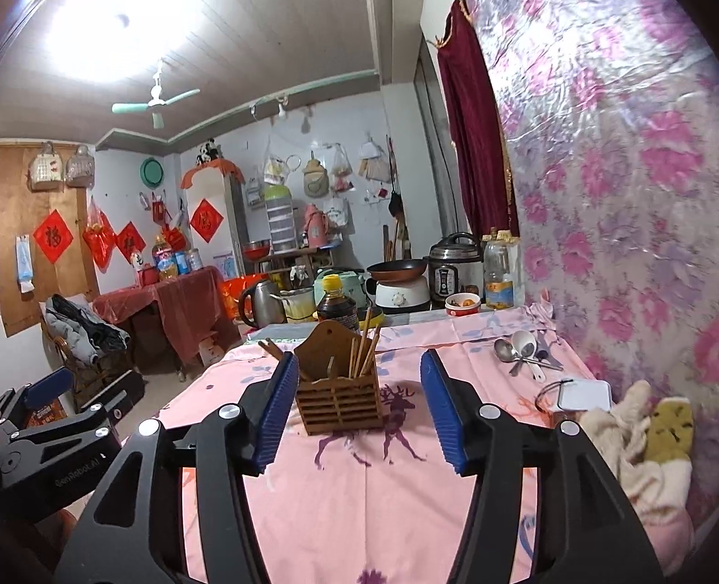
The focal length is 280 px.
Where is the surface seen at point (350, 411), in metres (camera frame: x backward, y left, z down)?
(-0.462, 0.016, 0.207)

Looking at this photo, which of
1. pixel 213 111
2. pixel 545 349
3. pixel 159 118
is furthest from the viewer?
pixel 213 111

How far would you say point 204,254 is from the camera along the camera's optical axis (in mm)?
2538

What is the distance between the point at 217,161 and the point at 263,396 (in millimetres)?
2893

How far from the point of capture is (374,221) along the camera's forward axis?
2.642m

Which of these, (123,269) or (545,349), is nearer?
(545,349)

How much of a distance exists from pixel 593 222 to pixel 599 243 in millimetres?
45

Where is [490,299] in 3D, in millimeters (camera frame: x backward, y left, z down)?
(-880, -440, 26)

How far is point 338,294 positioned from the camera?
515mm

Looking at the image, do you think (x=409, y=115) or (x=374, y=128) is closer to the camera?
(x=409, y=115)

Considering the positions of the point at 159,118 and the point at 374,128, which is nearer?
the point at 159,118

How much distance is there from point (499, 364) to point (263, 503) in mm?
543

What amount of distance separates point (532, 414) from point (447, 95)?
137.2 centimetres

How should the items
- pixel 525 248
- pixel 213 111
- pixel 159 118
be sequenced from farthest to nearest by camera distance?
1. pixel 213 111
2. pixel 159 118
3. pixel 525 248

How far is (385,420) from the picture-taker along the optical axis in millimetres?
477

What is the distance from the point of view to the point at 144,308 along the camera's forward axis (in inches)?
62.64

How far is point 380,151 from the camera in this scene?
243.3 cm

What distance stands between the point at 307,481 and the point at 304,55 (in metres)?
2.368

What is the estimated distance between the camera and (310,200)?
8.570 ft

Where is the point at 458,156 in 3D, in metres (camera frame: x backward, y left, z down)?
(-1.146, -0.457, -0.623)

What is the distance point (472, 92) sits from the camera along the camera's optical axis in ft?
2.853

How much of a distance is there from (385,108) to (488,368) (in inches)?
97.43

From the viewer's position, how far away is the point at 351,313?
1.668ft
